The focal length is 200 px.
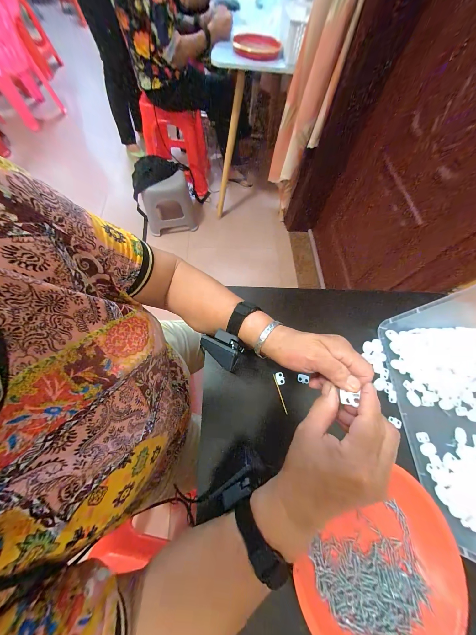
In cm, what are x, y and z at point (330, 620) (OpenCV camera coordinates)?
(10.0, 32.6, 21.8)

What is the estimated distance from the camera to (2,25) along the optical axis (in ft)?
4.211

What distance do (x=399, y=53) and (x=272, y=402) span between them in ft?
3.421

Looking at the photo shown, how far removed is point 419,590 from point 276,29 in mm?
2203

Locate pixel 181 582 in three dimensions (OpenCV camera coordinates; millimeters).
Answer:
(-58, 272, 207)

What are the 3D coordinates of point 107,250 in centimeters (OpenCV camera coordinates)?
(-14.8, -7.6, 22.8)

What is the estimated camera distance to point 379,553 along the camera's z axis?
0.247 meters

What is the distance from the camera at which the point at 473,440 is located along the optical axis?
302 mm

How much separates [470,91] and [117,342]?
106.7 cm

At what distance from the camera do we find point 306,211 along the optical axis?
1349mm

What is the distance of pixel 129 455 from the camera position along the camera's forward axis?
0.213 m

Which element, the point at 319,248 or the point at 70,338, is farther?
the point at 319,248

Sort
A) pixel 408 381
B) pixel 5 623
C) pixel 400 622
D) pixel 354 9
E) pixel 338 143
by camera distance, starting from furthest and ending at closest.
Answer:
pixel 338 143
pixel 354 9
pixel 408 381
pixel 400 622
pixel 5 623

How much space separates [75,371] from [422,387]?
473 mm

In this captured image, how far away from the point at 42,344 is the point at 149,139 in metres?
1.729

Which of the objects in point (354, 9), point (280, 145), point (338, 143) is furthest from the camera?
point (280, 145)

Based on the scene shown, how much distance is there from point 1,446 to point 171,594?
22.1 cm

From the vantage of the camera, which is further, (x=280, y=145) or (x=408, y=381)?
(x=280, y=145)

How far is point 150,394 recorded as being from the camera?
264 millimetres

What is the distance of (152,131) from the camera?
1254 millimetres

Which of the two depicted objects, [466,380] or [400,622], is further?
[466,380]

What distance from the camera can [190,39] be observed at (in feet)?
2.861

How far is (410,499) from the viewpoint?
261mm
